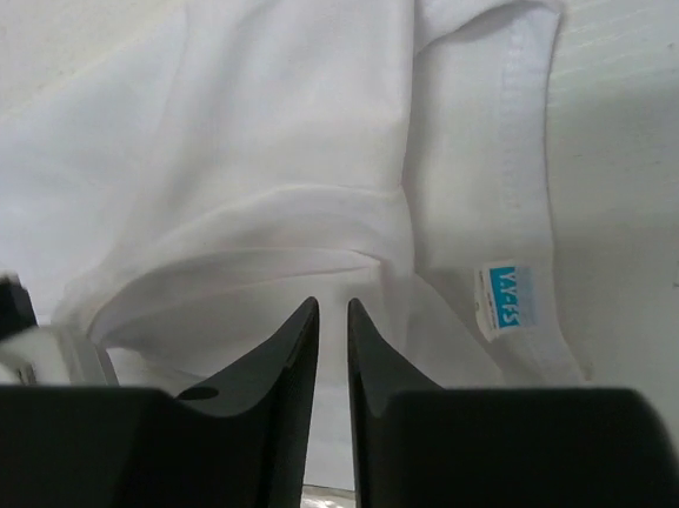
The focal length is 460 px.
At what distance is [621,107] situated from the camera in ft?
0.394

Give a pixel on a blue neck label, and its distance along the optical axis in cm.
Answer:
[507, 300], 15.3 cm

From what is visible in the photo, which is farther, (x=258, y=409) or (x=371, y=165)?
(x=371, y=165)

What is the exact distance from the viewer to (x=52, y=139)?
0.208 m

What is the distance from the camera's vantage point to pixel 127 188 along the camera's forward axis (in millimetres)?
203

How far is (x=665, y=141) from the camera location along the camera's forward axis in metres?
0.120

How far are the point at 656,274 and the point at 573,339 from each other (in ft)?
0.112

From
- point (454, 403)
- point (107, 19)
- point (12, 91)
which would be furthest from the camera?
point (12, 91)

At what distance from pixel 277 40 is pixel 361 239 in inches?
2.82

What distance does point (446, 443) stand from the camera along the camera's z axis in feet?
0.100

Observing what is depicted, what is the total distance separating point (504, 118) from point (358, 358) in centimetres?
8.6

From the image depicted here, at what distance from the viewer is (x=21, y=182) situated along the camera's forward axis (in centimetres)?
23.1

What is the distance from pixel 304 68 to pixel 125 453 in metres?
0.137

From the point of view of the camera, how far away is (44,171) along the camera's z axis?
0.723 feet

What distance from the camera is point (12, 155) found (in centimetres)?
22.3

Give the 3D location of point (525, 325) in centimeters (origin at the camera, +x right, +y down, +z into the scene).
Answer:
(6.3, 2.4, 15.3)

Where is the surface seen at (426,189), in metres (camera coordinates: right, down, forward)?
(0.029, -0.022, 0.152)

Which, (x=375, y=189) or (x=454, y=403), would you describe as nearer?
(x=454, y=403)
